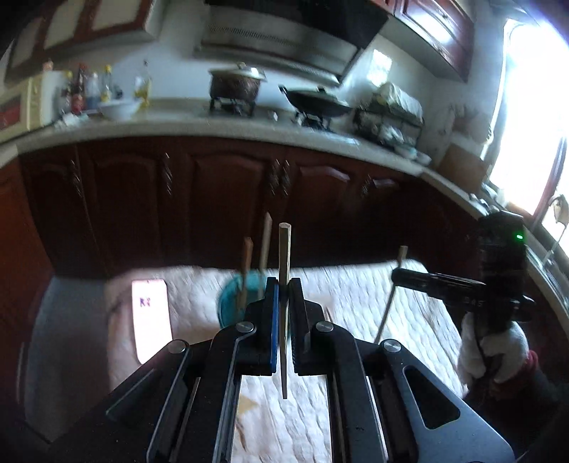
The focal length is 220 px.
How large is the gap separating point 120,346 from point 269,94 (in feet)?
4.265

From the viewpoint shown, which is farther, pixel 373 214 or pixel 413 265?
pixel 373 214

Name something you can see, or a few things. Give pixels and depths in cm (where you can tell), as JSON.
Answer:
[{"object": "teal-lined white cup", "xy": [229, 303], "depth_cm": 32.1}, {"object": "lit phone", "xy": [149, 313], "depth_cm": 32.8}, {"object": "wooden chopstick", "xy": [285, 249]}, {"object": "bright window", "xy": [533, 107]}]

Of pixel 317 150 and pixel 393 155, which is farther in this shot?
pixel 393 155

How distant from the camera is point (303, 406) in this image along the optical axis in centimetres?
28.6

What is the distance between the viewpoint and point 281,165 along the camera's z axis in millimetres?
793

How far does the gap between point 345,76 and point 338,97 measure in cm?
16.5

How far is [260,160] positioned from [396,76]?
133.3cm

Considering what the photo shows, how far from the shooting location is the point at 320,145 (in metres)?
0.765

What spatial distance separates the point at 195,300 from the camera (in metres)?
0.383

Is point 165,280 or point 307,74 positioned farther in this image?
point 307,74

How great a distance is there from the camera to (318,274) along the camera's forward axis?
496 mm

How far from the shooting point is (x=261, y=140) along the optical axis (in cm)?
69.6

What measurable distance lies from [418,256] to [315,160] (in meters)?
0.781

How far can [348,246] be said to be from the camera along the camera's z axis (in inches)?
46.84

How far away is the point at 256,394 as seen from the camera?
29.3cm

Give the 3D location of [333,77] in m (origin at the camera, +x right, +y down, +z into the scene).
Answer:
(0.311, -0.938, 1.058)

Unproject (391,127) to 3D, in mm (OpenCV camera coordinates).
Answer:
(712, -683, 1177)
